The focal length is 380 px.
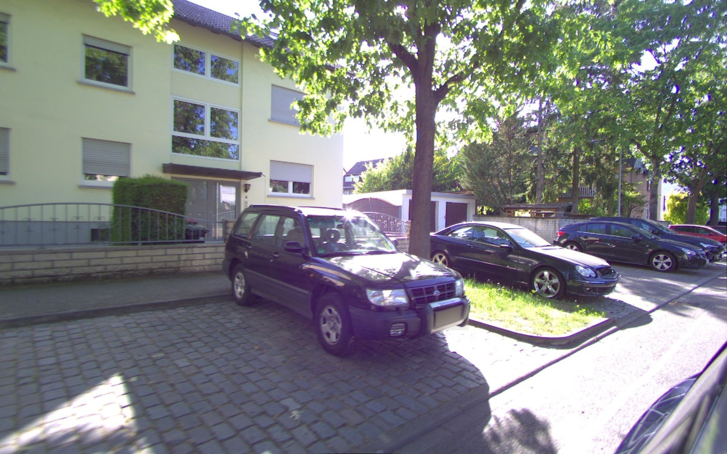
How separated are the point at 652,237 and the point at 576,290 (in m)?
7.69

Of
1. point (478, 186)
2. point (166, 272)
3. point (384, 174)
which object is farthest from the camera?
point (384, 174)

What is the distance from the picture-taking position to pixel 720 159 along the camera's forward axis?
23107 millimetres

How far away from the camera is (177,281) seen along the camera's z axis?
23.1 feet

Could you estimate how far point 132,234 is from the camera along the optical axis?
24.5ft

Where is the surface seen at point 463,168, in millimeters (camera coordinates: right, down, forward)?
(6193, -3074, 22191)

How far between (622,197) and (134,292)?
2761 cm

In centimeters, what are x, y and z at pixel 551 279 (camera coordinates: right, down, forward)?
(377, 107, 734)

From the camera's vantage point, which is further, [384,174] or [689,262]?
[384,174]

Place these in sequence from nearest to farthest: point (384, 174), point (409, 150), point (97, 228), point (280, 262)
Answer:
point (280, 262)
point (97, 228)
point (384, 174)
point (409, 150)

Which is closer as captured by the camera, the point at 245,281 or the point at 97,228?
the point at 245,281

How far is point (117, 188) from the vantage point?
8097 mm

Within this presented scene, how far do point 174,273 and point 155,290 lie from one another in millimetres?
1569

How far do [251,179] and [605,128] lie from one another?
16.4 m

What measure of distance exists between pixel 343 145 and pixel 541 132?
12.4 meters

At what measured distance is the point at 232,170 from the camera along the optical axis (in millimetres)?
12174

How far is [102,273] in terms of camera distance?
6932mm

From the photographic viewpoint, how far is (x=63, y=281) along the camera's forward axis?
258 inches

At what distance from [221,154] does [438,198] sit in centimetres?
1155

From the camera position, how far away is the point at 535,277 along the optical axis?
7.57m

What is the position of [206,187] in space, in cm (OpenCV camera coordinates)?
(-523, -115, 1294)

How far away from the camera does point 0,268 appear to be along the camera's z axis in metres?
6.04

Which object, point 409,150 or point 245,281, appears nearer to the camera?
point 245,281
